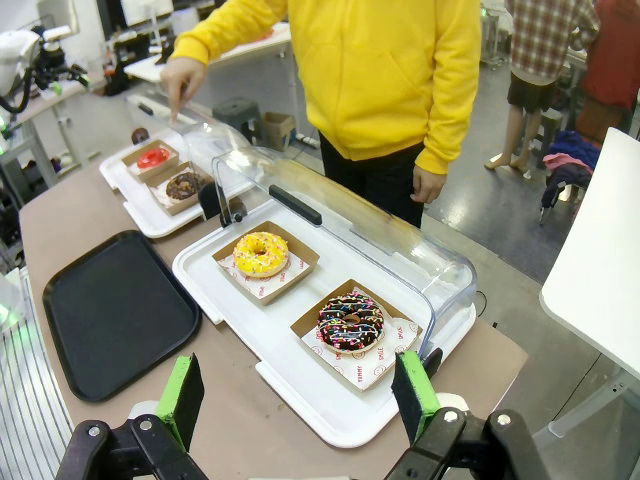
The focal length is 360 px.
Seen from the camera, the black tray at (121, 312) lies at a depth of 56.9cm.
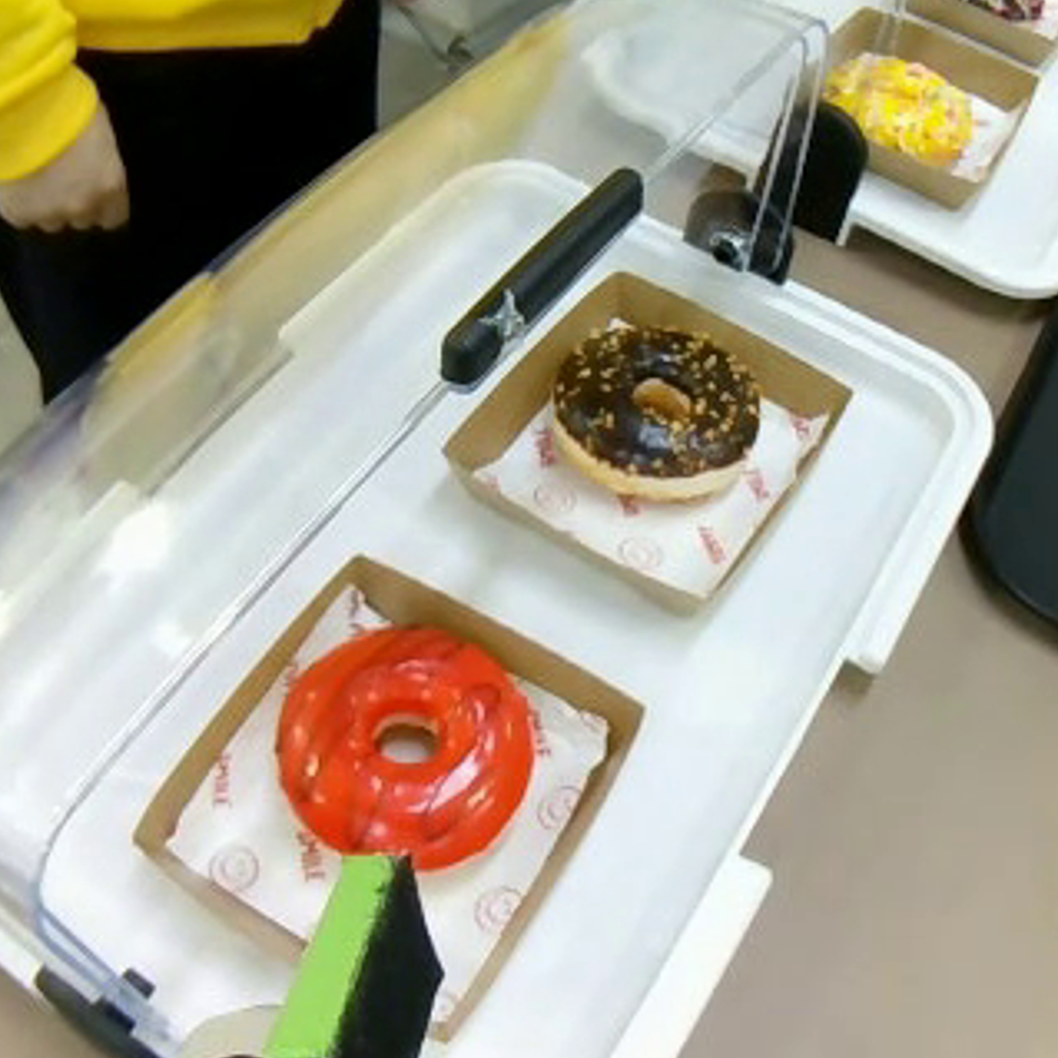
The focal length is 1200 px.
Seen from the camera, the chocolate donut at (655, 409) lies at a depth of 52.3cm.
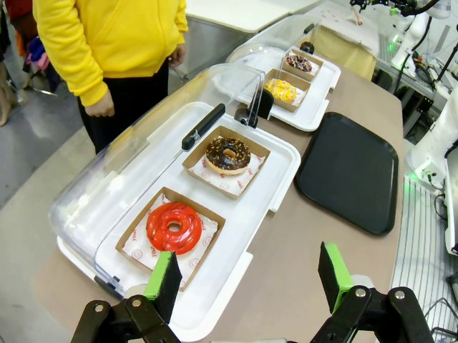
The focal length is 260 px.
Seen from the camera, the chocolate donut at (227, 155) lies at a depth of 52.4cm.
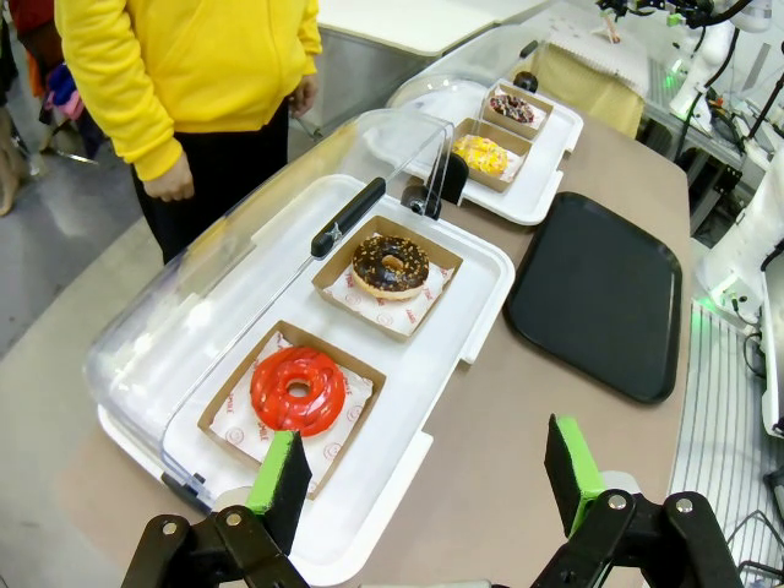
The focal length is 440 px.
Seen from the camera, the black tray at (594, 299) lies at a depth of 58.6cm.
